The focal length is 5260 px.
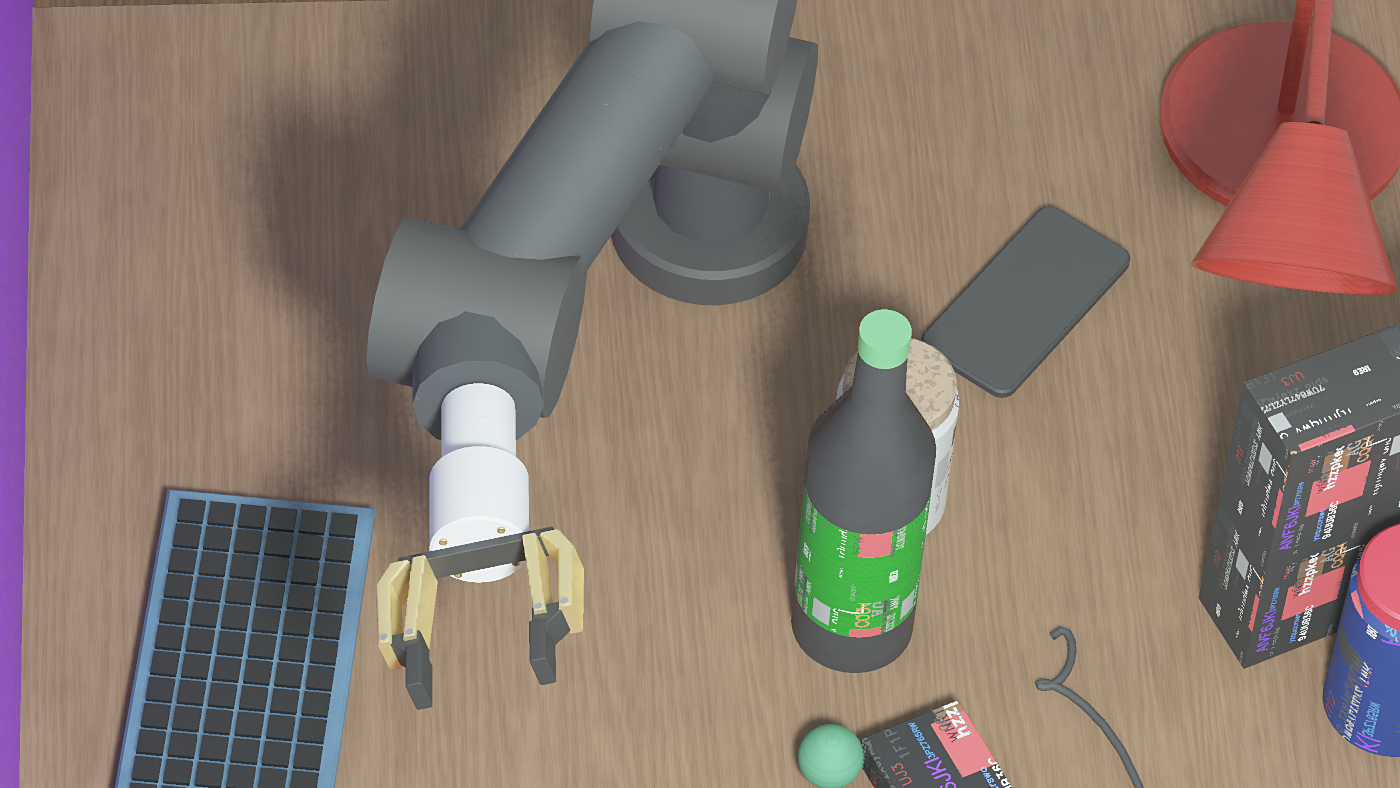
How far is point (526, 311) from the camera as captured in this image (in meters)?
3.047

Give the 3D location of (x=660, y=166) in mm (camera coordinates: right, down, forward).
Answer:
(-25, -145, 3359)

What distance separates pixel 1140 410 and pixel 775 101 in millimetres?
317

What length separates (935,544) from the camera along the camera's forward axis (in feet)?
10.821

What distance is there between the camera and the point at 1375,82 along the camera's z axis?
3.513 m

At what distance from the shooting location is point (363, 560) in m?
3.257

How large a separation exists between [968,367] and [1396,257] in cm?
30.4

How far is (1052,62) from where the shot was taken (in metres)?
3.535

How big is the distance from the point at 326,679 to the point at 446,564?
0.839 ft

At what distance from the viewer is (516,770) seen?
3.188 meters

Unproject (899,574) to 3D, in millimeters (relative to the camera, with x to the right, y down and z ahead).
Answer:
(120, 109, 3164)

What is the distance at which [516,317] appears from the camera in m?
3.046

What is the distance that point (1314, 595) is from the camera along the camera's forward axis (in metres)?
3.218

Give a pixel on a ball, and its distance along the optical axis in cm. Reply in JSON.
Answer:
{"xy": [830, 756], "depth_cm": 315.9}

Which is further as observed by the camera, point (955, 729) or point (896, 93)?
point (896, 93)

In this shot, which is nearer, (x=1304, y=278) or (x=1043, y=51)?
(x=1304, y=278)

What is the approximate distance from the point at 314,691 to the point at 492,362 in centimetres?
28.8

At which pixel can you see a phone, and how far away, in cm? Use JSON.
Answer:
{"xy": [1026, 301], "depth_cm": 340.4}
